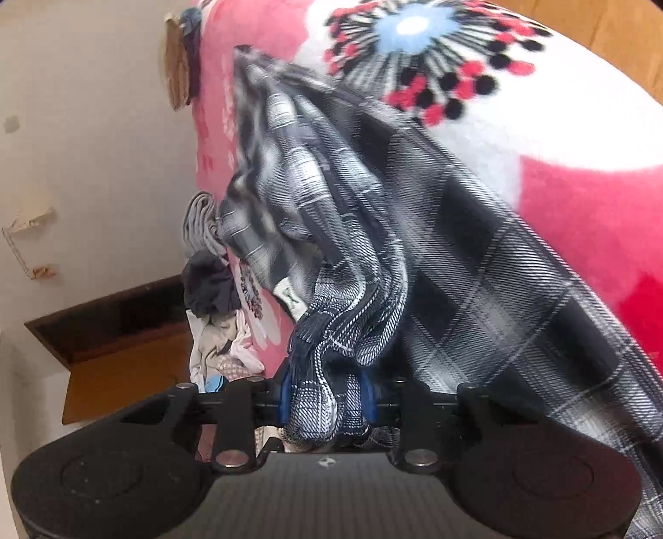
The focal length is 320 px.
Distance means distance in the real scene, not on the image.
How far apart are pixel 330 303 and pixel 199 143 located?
79.2 centimetres

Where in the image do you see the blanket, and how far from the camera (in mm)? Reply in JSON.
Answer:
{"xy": [590, 198], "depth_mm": 80}

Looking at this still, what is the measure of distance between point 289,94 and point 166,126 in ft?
5.124

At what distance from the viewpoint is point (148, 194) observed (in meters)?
1.605

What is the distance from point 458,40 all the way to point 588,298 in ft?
0.391

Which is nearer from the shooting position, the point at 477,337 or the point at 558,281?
the point at 558,281

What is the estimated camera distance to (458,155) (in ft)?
0.391

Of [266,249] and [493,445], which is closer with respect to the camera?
[493,445]

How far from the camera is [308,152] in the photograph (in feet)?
0.566

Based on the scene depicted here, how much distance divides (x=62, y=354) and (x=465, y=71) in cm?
323.2

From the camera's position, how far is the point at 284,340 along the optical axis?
0.472 meters

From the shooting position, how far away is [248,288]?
58.3 centimetres

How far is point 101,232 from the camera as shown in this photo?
1.579 m

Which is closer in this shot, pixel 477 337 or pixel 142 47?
pixel 477 337

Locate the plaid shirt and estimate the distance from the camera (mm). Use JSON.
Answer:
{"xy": [352, 250], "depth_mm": 139}

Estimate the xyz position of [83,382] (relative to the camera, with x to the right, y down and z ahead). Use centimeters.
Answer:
(-211.0, 92.3, 202.8)

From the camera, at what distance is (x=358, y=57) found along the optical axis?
15.3 cm

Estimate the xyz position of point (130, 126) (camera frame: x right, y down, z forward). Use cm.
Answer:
(-99.5, -72.9, 127.2)

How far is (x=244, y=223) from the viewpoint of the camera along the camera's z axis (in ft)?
1.103
